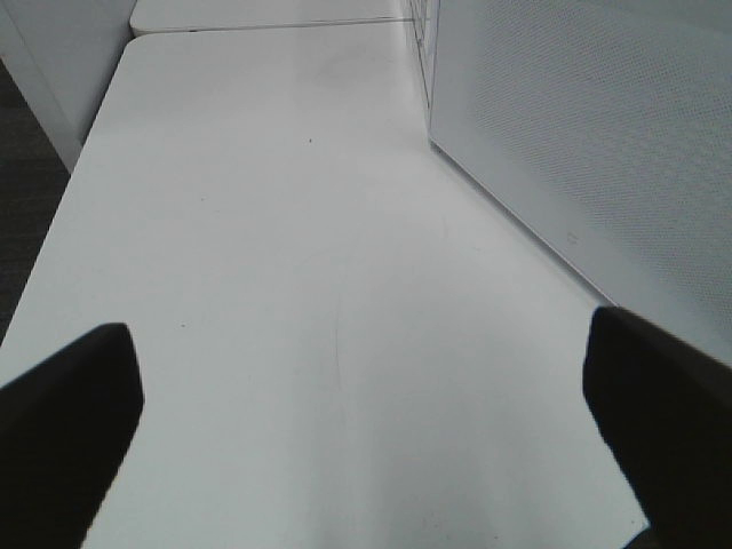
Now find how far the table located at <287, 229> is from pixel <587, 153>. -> 24.3 centimeters
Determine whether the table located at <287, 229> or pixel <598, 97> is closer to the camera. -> pixel <598, 97>
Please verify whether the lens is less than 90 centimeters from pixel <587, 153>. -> yes
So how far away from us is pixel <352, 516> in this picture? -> 33.4 centimeters
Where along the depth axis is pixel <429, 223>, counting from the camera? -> 48.0 centimeters
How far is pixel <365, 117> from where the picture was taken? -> 57.7 centimeters
